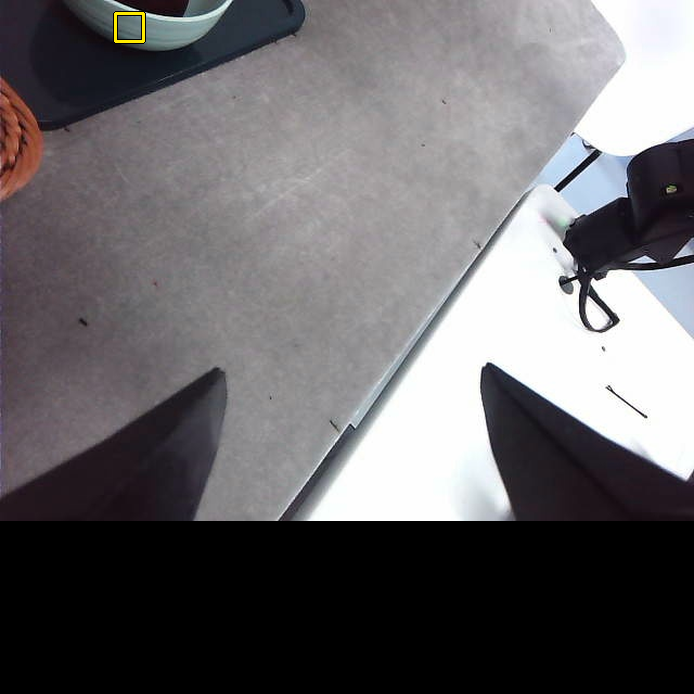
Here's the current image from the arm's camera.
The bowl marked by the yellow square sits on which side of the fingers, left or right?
Left

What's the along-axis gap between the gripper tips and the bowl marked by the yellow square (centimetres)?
About 22.7 cm

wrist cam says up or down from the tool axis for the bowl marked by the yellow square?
Up

